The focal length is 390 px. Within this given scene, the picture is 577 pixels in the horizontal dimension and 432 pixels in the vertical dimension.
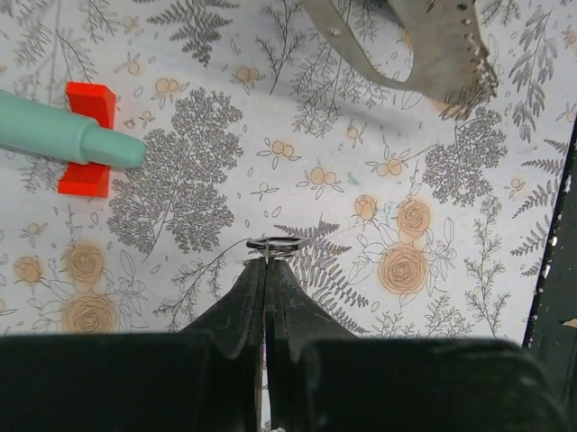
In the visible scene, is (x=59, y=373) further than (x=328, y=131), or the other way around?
(x=328, y=131)

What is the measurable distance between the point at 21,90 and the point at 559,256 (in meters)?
0.43

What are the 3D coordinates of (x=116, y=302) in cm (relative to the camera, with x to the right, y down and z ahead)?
(-12.6, 6.4, 27.8)

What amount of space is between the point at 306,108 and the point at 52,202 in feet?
0.65

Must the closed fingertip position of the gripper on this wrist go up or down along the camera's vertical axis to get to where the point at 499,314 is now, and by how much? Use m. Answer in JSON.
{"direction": "down", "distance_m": 0.059}

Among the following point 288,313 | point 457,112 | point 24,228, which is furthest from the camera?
point 457,112

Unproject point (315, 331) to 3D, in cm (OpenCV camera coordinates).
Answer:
(0.5, 2.4, 7.9)

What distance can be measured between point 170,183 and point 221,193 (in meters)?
0.04

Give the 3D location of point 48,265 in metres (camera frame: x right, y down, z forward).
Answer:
(-0.173, 0.035, 0.272)

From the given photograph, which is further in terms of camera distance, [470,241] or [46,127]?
[470,241]

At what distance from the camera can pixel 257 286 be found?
10.9cm

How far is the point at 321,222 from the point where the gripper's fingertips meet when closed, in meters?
0.15

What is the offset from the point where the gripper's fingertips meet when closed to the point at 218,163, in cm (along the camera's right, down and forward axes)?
(-4.5, -5.9, 13.8)

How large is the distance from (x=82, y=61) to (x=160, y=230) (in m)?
0.14

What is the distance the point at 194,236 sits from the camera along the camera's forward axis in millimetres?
285

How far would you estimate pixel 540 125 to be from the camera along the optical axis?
0.32 m

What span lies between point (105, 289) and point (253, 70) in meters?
0.20

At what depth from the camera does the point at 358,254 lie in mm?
300

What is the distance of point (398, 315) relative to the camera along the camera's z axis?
304 mm

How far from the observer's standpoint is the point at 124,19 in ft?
0.92

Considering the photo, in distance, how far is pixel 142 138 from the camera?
0.28 meters

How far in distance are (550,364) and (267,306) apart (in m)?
0.33

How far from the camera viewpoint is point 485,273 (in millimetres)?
313

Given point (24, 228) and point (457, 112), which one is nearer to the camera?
point (24, 228)

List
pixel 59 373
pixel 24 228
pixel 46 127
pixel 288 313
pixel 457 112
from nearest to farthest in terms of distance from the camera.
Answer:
1. pixel 59 373
2. pixel 288 313
3. pixel 46 127
4. pixel 24 228
5. pixel 457 112

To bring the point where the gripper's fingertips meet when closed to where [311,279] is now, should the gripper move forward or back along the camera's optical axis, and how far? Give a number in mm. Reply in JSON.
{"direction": "forward", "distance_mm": 147}

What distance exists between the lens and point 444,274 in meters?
0.31
